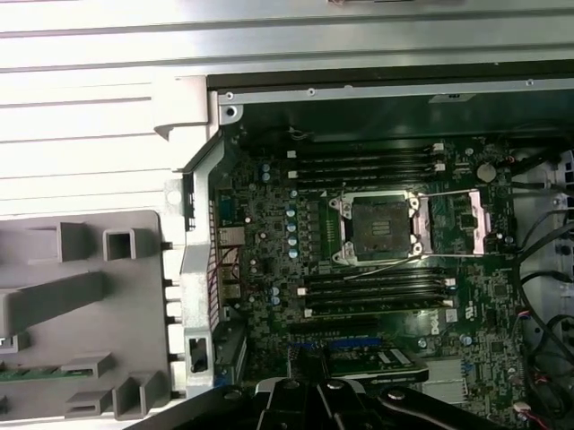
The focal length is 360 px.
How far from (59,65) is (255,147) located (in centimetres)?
23.7

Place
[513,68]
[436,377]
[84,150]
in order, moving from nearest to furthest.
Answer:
[513,68] → [436,377] → [84,150]

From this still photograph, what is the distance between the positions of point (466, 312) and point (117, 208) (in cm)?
38.4

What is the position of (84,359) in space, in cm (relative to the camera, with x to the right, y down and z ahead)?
(-20.7, 14.4, 36.2)

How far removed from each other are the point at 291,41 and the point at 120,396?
0.401 metres

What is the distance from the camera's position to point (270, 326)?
0.360 metres

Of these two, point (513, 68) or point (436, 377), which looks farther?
point (436, 377)

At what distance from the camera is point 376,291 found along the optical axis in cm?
36.1

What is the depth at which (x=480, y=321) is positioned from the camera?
14.37 inches

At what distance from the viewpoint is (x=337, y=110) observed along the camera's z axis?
247 mm

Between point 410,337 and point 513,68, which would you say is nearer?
point 513,68

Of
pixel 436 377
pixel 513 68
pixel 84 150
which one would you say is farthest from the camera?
pixel 84 150

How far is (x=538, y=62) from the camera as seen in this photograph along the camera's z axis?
0.219 m

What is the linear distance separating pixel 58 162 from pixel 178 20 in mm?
203

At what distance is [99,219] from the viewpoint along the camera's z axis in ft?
1.230

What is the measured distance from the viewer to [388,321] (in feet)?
1.191

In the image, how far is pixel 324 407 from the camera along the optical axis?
0.101m

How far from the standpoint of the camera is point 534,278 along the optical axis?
0.379m

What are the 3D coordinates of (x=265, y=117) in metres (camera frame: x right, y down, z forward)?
(-0.015, -0.075, 0.259)

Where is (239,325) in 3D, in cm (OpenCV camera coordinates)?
(-4.5, 10.3, 34.7)

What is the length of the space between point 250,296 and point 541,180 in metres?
0.341

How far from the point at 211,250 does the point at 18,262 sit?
0.905 ft
